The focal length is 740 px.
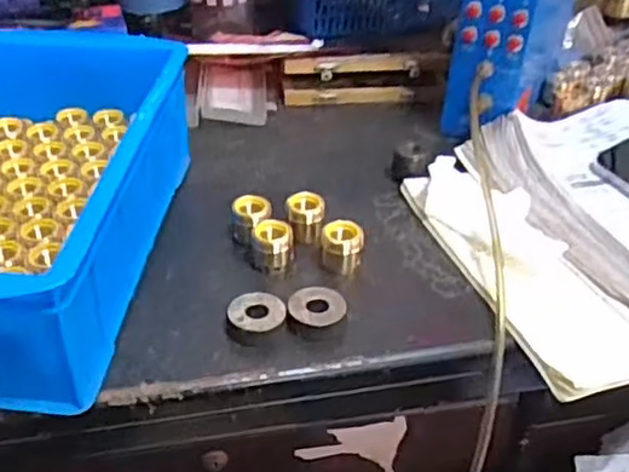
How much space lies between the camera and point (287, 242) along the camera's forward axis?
559 millimetres

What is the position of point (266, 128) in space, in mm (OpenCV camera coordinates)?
(-49, -103, 743)

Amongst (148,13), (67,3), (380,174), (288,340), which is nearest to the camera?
(288,340)

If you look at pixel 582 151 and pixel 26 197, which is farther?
pixel 582 151

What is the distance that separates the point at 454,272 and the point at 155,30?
0.497 metres

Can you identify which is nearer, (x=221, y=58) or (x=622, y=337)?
(x=622, y=337)

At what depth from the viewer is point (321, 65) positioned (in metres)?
0.785

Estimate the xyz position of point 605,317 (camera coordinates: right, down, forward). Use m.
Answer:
(0.200, 0.059, 0.531)

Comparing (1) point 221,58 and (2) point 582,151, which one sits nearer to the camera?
(2) point 582,151

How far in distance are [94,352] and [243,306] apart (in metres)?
0.108

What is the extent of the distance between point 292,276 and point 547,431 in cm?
30.1

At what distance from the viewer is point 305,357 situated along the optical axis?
489 millimetres

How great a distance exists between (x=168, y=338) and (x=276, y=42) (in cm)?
46.3

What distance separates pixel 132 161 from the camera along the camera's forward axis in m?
0.507

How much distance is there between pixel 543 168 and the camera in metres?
0.666

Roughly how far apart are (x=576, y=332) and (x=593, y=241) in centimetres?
9.7

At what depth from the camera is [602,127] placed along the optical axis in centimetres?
72.2

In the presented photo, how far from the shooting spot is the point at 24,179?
54.2 cm

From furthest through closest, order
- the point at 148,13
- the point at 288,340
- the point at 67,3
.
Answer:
the point at 148,13, the point at 67,3, the point at 288,340

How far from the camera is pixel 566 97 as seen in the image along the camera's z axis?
2.508 feet

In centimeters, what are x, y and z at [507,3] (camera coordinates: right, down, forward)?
(15.6, -18.9, 65.6)

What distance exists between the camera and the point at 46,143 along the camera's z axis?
59.0 cm

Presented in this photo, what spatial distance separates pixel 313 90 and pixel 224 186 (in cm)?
18.7
